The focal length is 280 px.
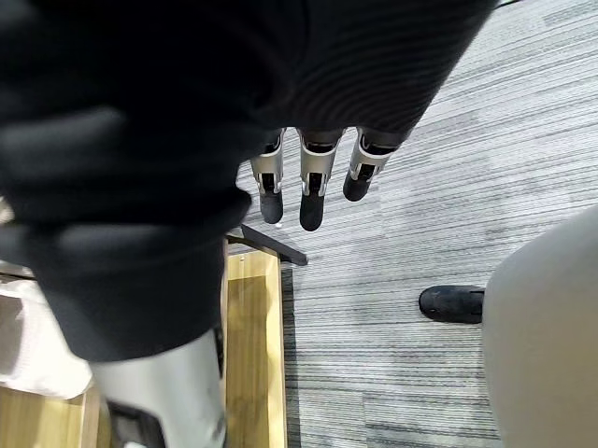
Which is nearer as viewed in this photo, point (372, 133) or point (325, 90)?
point (325, 90)

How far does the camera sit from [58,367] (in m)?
0.242

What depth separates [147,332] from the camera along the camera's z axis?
5.6 centimetres

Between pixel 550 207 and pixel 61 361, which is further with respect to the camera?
pixel 550 207

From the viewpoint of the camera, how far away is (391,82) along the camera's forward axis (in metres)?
0.064

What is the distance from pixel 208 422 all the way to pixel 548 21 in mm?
873

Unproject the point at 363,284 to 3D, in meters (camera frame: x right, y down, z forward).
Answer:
(0.155, 0.106, 0.606)

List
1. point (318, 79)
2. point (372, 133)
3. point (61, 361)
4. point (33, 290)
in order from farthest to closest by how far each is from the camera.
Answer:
point (33, 290)
point (61, 361)
point (372, 133)
point (318, 79)

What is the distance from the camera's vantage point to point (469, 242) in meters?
0.530

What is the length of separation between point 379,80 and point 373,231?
581 millimetres

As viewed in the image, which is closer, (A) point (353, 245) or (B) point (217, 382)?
(B) point (217, 382)

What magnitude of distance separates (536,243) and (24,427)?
0.525m

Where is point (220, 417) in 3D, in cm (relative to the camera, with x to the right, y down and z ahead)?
(-1.9, 5.0, 7.7)

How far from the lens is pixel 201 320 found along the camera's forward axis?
6.3 centimetres

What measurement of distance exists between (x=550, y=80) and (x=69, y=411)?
0.885 m

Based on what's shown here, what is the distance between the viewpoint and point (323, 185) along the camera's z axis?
14.9 centimetres

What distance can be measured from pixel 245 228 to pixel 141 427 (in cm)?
43.2

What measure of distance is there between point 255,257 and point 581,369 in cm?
51.3

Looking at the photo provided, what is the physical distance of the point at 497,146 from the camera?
0.548m

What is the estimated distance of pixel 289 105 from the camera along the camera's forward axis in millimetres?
67

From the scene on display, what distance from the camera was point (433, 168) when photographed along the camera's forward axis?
1.947 ft

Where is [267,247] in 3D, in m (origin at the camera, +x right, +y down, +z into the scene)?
(-0.044, 0.025, 0.540)

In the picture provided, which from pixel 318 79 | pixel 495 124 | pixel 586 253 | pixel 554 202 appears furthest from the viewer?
pixel 495 124
